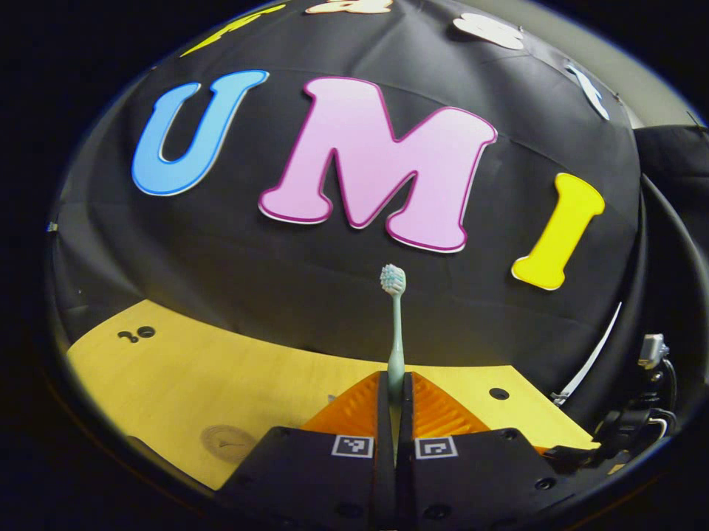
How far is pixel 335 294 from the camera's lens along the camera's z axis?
1.464 feet

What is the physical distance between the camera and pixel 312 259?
0.418 metres

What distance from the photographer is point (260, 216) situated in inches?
15.05

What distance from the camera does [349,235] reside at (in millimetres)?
400

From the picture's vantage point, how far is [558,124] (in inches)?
11.11

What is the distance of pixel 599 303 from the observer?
15.61 inches

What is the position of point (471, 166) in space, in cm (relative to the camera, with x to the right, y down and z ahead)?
(19.7, -20.3, 34.5)

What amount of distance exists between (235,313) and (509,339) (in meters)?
0.662

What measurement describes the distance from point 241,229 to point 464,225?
40.2cm

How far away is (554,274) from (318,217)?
521 millimetres

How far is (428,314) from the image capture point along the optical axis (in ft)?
1.481

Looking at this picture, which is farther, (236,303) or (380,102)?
(236,303)

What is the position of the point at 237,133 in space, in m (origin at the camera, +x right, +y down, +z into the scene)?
(-0.220, -0.259, 0.317)

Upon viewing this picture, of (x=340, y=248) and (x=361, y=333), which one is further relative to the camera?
(x=361, y=333)

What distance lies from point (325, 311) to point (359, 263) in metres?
0.135

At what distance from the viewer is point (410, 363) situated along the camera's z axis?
0.509 metres

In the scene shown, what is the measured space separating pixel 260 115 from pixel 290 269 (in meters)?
0.327

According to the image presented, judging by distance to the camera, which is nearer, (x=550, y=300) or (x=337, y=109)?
(x=337, y=109)

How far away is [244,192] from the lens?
0.363m

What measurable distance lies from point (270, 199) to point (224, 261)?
0.171 m

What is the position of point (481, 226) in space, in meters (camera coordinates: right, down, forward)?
(0.230, -0.085, 0.382)
